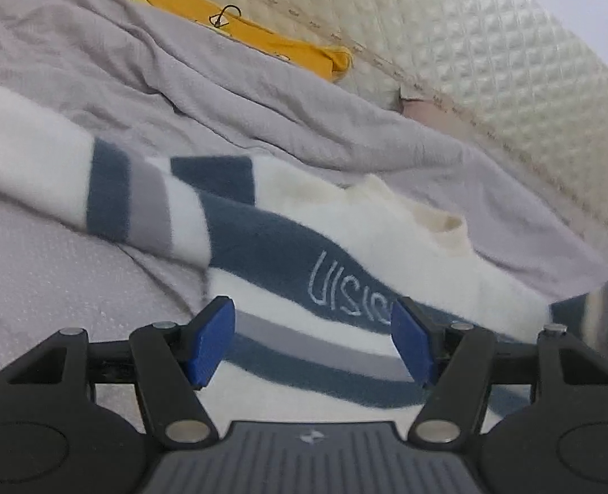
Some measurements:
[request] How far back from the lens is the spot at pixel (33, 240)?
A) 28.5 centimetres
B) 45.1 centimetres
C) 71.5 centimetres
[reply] A
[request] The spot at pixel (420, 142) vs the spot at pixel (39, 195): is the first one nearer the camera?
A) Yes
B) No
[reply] B
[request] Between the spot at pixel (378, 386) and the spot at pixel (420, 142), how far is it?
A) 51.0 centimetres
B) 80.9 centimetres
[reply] A
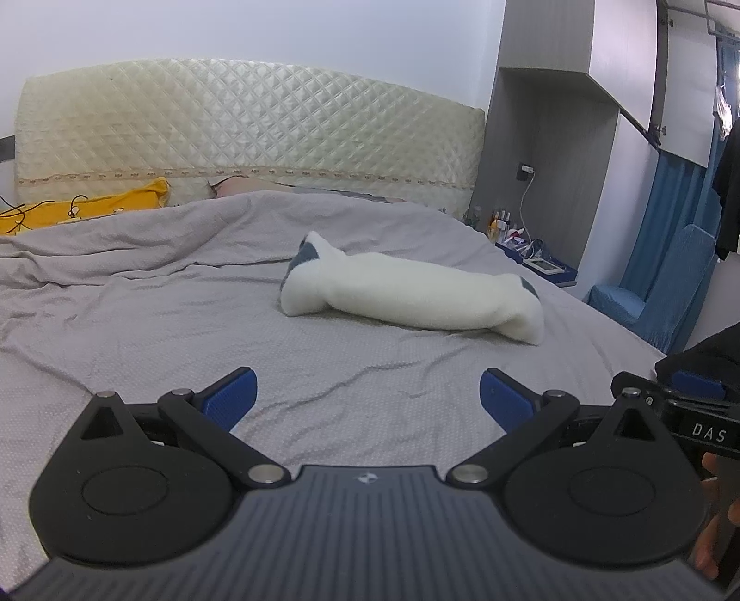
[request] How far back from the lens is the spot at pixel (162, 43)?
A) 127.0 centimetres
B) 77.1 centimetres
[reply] B
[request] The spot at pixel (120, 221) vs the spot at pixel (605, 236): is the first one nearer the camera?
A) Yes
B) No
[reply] A
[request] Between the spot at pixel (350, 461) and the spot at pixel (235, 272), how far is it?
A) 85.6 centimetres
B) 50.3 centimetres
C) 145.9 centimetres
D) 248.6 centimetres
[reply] B
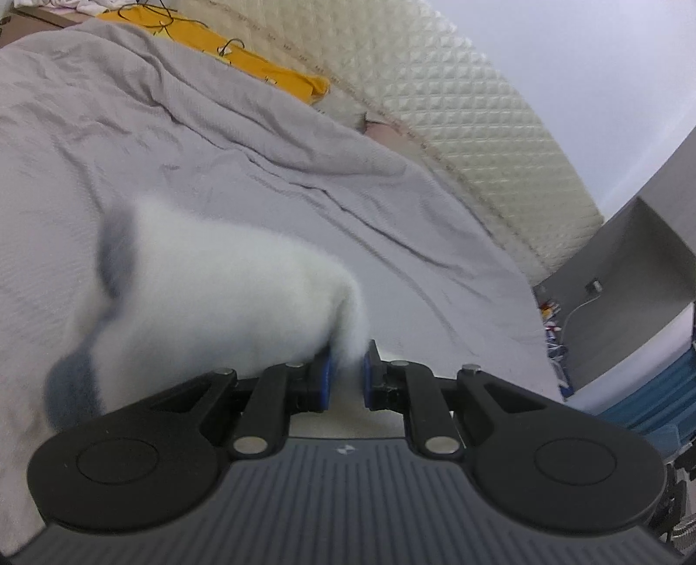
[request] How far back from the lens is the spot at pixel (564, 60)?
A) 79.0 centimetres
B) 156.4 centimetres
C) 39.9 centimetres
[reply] A
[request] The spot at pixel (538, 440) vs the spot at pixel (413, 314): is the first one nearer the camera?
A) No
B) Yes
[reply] B
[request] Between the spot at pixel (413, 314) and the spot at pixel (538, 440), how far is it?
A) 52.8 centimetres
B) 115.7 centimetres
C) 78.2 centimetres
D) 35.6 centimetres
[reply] A
